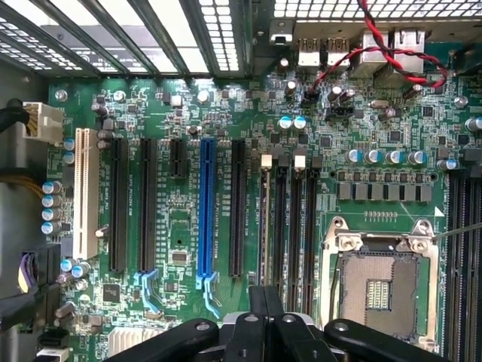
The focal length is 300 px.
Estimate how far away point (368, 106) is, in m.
0.20
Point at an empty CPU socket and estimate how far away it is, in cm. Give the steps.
Pixel: (381, 282)
Opposite edges: (321, 277), (437, 281)
Size in pixels = sqrt((437 - 321)**2 + (281 - 277)**2) = 116 px
Actual size ~ 7.7 cm
Depth = focal length * actual size / size in pixels = 300 * 7.7 / 116 = 19.9 cm
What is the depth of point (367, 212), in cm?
19.7
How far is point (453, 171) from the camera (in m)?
0.19
